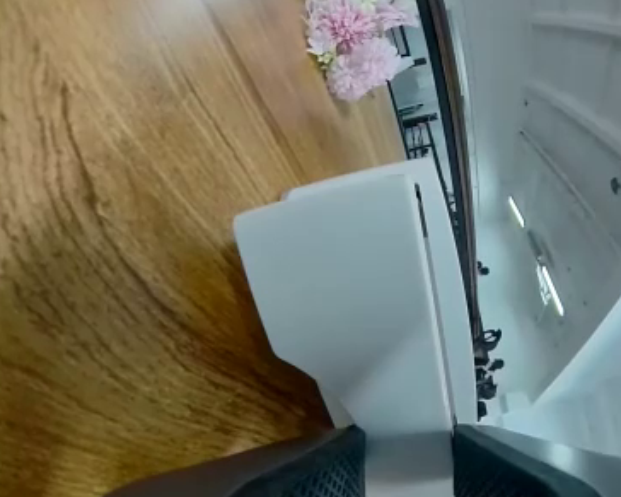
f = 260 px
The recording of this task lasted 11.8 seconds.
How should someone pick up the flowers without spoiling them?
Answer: Gently, without crushing the petals
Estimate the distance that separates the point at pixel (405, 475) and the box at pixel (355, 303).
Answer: Approximately 8.0 centimeters
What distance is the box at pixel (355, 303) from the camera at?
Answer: Approximately 8.1 centimeters
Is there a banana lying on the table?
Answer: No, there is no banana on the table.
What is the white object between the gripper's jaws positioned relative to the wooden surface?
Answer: The white object is on or just above the wooden surface.
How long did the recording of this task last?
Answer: 11.8 seconds
